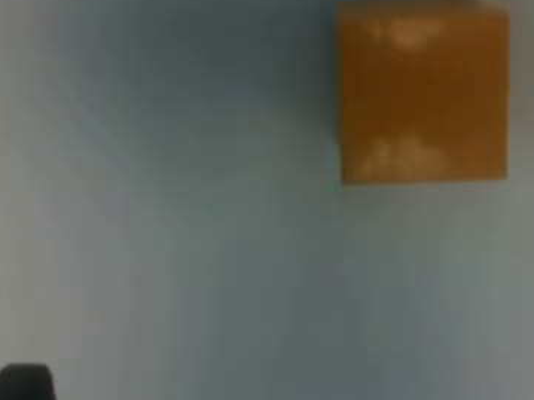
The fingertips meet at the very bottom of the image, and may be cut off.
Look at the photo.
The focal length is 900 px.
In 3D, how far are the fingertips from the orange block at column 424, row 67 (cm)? It measures 10.3 cm.
